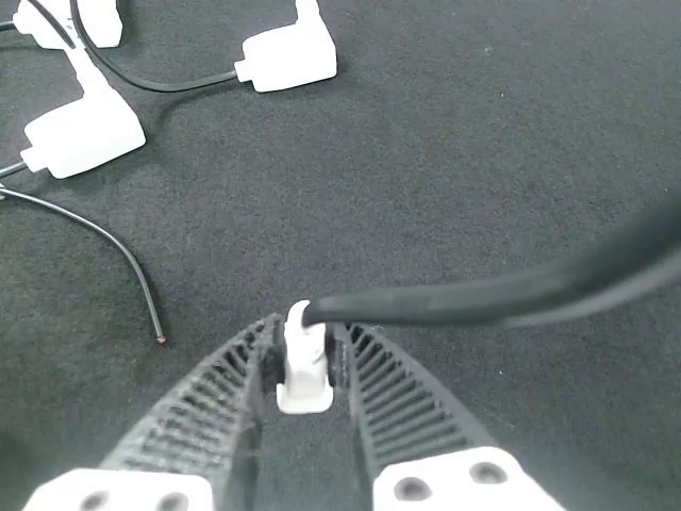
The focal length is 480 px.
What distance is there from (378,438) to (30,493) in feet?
0.535

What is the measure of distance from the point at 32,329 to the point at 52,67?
0.160 m

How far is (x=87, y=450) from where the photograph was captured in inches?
7.38

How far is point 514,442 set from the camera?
188 millimetres

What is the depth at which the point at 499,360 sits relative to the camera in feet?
0.663

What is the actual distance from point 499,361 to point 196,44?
9.52 inches

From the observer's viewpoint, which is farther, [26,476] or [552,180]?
[552,180]

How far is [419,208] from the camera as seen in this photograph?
23.6 cm

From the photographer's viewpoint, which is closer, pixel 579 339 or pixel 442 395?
pixel 442 395

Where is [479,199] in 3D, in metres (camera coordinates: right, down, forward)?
(0.071, -0.024, 0.237)

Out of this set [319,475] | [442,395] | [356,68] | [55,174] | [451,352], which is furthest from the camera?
[356,68]

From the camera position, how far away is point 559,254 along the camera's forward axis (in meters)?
0.223

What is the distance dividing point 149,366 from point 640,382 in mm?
201

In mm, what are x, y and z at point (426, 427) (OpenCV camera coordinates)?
(17, 33, 90)

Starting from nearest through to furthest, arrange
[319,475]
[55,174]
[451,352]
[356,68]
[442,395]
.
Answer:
[442,395] → [319,475] → [451,352] → [55,174] → [356,68]

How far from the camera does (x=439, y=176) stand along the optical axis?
0.800ft

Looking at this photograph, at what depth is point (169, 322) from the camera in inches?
8.30

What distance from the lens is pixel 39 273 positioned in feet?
0.726

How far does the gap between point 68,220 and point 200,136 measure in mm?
77

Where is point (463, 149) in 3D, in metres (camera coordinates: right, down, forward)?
(0.067, -0.052, 0.251)

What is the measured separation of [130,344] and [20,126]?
5.70 inches

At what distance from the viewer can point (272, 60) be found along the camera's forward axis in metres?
0.261

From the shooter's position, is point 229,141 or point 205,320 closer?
point 205,320
